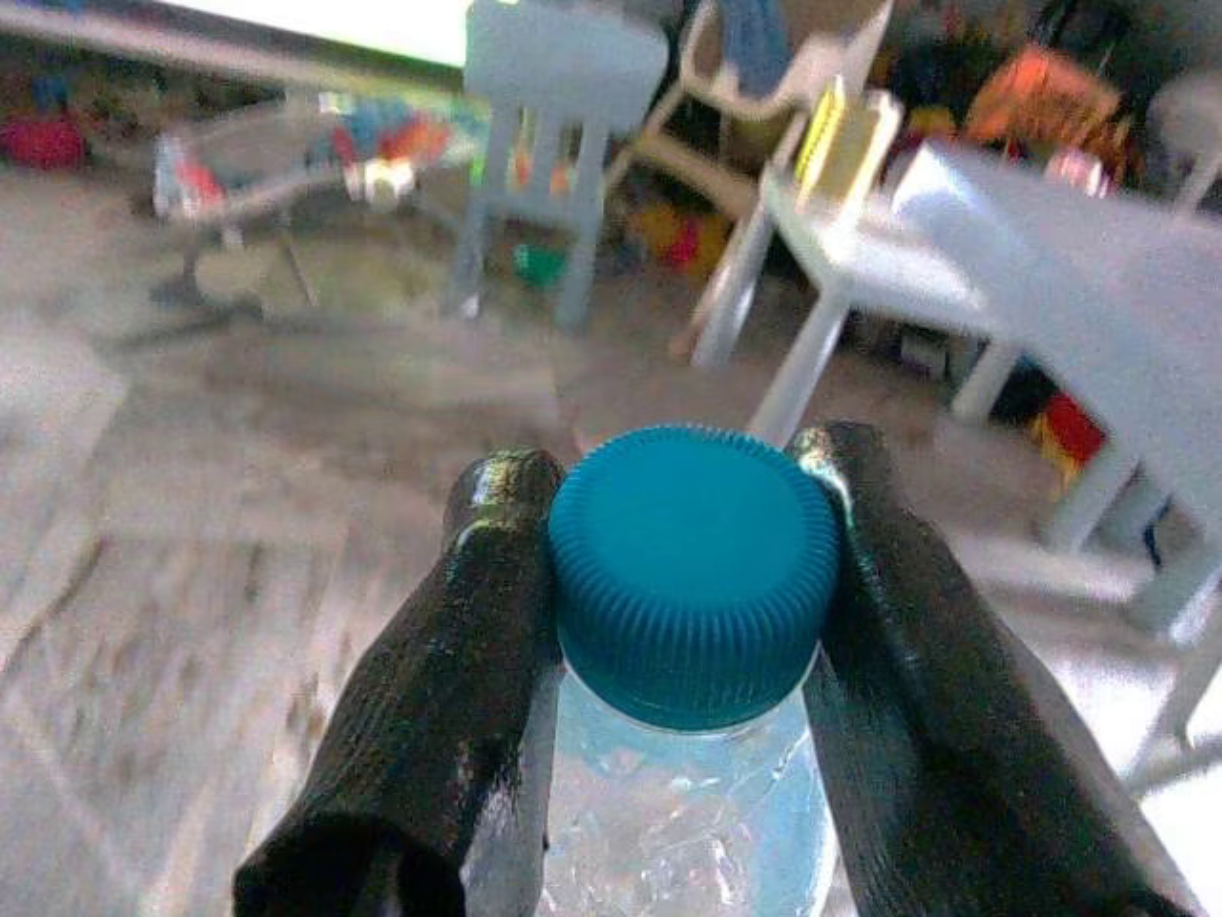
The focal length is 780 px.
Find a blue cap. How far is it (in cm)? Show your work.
Position in the image: (694, 539)
Endpoints: (693, 428), (693, 728)
Apparent span = 728 − 428 = 300 px
True span ≈ 3.2 cm
Depth = focal length × true span / apparent span = 780 × 3.2 / 300 = 8.3 cm
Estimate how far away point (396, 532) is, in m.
1.110
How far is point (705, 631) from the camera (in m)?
0.071
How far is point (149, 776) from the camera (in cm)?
79.1
